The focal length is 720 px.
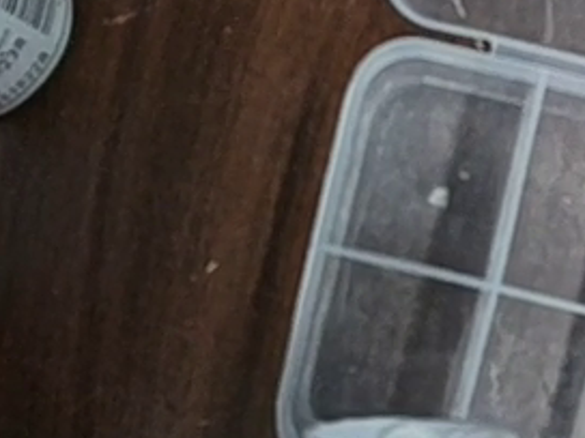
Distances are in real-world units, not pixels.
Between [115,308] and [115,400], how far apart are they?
1.6cm

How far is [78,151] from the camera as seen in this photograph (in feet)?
0.423

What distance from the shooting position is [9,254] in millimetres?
131

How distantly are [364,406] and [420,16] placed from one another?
0.215ft

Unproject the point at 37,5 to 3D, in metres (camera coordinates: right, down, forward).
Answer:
(-0.044, -0.037, 0.116)

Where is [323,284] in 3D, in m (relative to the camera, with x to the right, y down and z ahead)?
(0.005, 0.011, 0.117)

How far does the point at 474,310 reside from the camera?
11.2 centimetres

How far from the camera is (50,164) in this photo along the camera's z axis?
0.426ft

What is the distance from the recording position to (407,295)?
114 millimetres

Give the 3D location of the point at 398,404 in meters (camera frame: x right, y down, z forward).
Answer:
(0.017, 0.030, 0.113)

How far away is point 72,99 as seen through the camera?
13.0cm

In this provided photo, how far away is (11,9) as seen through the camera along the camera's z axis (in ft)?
0.360

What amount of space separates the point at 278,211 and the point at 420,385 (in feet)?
0.121

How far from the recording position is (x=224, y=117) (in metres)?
0.123

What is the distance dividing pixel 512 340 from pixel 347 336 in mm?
27

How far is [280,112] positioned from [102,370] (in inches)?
2.15

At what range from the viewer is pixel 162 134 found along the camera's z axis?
0.126 meters

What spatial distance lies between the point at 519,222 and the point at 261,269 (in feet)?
0.140
